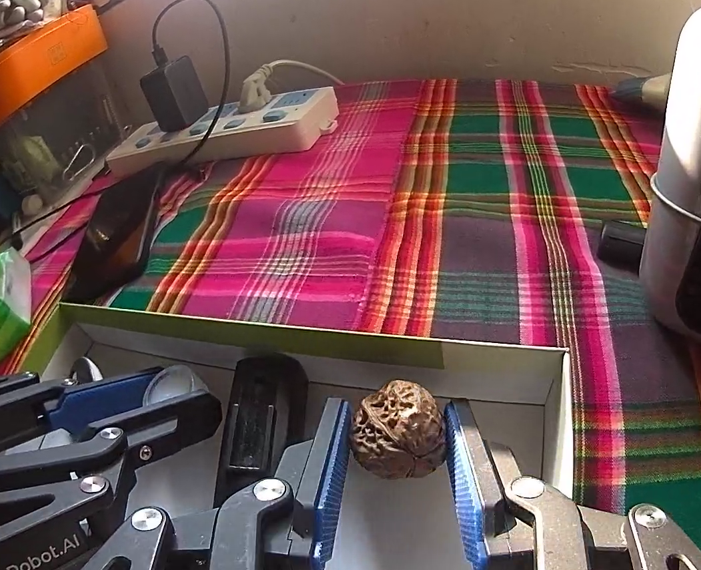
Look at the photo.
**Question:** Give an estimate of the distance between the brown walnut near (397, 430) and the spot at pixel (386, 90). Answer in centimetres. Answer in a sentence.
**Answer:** A straight line from the brown walnut near (397, 430) to the spot at pixel (386, 90) would be 34.6 cm long.

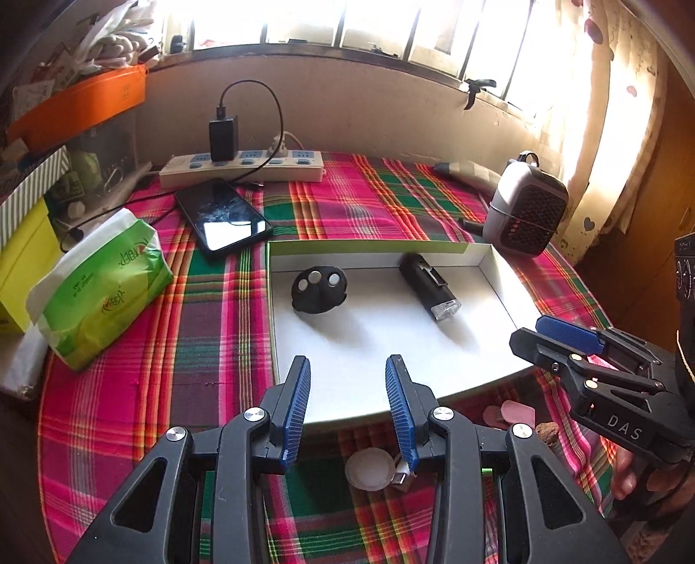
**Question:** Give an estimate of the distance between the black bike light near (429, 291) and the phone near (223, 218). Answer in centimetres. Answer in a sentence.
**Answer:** A straight line from the black bike light near (429, 291) to the phone near (223, 218) would be 22.6 cm long.

